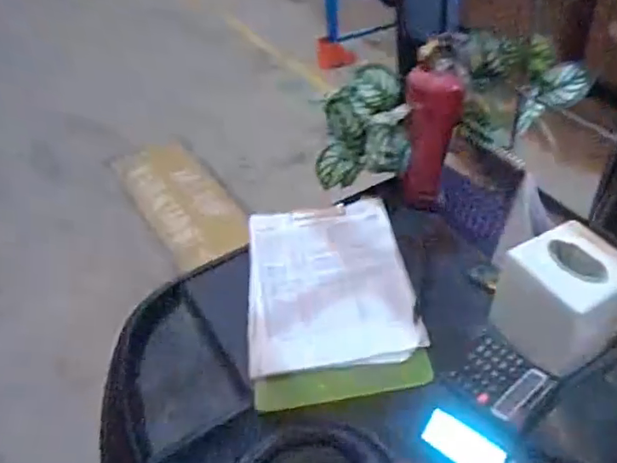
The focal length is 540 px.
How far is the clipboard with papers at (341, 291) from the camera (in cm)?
78.5
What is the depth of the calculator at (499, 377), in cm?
67.7
